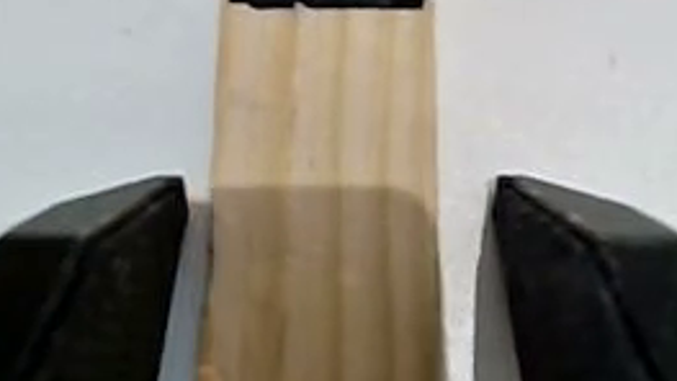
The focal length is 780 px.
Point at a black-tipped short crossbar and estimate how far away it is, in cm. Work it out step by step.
Position in the image: (325, 81)
Edge pixels: (208, 293), (439, 297)
Span in pixels = sqrt((439 - 208)^2 + (297 - 293)^2) = 231 px
Actual span ≈ 2.7 cm
Distance = focal length * actual span / span in pixels = 780 * 2.7 / 231 = 9.1 cm
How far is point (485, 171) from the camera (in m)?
0.096
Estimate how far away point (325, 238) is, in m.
0.092
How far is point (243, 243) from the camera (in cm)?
9.3
